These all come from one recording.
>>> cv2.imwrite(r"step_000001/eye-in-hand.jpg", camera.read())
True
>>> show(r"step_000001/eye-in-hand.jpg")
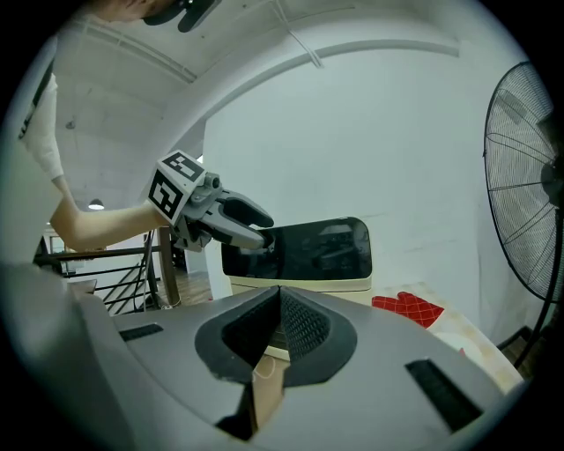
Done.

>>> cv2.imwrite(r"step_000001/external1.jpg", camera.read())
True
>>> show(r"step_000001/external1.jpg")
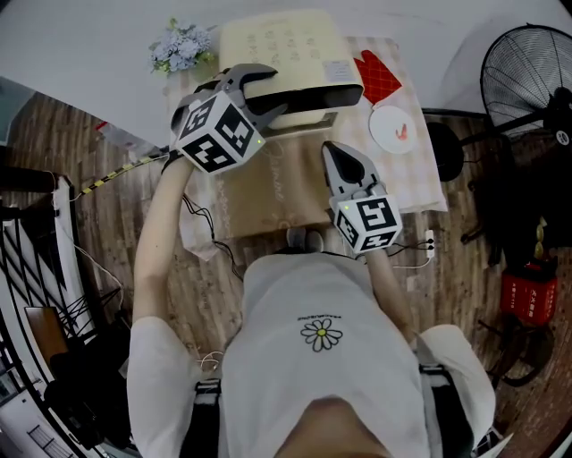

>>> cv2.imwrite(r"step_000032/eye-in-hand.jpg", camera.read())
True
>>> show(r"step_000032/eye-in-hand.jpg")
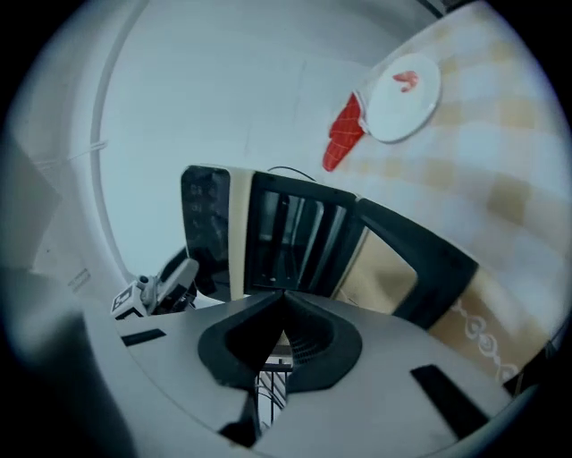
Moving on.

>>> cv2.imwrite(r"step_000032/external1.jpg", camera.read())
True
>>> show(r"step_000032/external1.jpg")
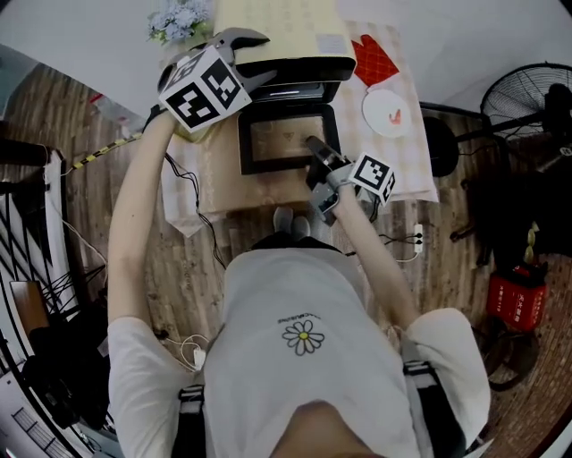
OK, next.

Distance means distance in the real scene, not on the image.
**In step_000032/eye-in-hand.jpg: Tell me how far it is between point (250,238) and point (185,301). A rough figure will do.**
approximately 0.18 meters

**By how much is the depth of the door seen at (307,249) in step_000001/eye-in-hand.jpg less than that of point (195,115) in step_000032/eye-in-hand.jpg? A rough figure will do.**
0.20 meters

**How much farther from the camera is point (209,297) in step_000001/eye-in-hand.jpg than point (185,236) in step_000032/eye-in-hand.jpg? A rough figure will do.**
1.87 meters

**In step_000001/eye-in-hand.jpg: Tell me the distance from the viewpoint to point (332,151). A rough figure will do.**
approximately 0.50 meters

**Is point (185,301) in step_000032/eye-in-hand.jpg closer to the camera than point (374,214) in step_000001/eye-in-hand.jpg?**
yes

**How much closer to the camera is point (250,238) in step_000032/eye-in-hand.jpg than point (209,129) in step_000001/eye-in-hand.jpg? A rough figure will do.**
0.70 meters

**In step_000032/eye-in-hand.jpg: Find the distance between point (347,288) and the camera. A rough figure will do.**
approximately 0.21 meters

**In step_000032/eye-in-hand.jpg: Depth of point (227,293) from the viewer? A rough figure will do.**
approximately 0.23 meters

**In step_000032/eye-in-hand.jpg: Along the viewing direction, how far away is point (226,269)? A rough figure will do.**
approximately 0.20 meters

